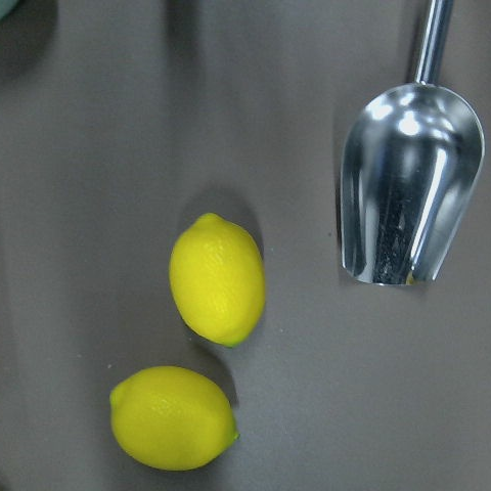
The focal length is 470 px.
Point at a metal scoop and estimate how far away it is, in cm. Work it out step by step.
Pixel: (414, 145)
Endpoints: (355, 123), (480, 164)
Size in pixels = √((480 - 355)² + (164 - 123)²) = 132 px
Real size ≈ 9.1 cm
Depth = focal length · real size / size in pixels = 470 · 9.1 / 132 = 32.4 cm
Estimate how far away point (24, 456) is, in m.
0.37
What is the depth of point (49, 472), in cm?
36.8
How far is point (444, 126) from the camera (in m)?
0.32
